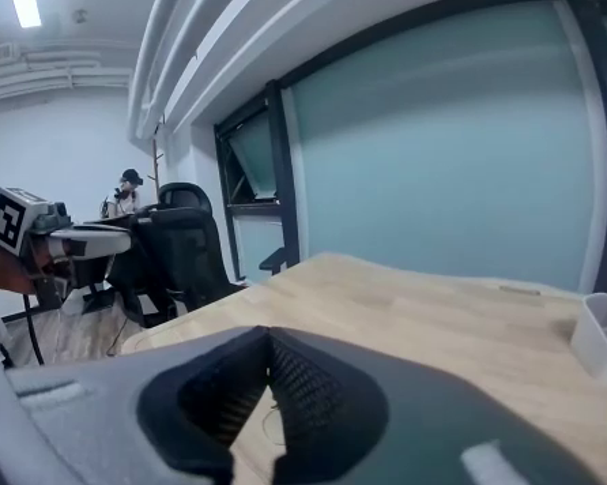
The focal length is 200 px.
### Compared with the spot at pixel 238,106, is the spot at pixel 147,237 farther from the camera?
No.

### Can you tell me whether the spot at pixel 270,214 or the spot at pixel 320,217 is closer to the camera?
The spot at pixel 320,217.

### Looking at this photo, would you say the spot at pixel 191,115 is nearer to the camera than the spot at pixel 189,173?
Yes.

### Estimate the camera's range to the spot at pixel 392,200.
1.03 m.

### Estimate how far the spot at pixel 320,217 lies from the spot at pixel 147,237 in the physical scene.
1.02 m.

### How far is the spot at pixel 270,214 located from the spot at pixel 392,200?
0.99 m.

